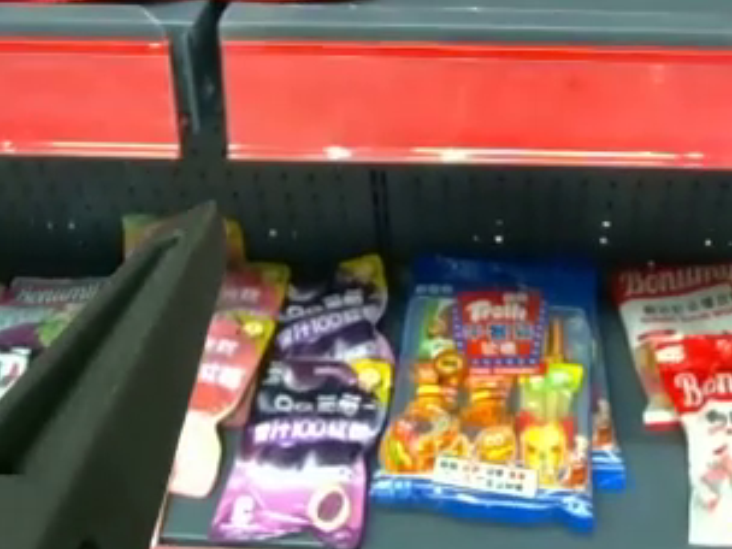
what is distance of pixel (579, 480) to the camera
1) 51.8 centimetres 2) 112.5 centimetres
1
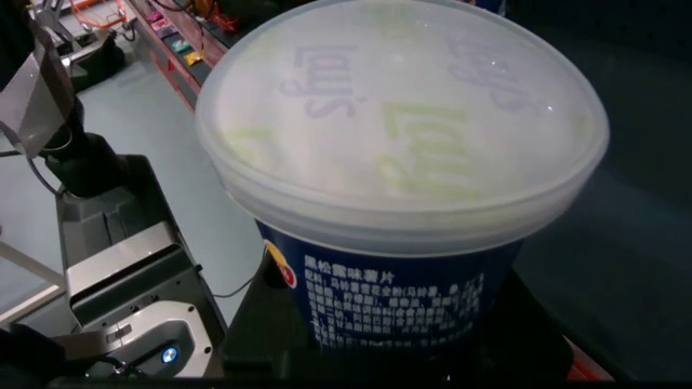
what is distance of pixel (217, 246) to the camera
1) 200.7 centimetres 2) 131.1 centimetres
2
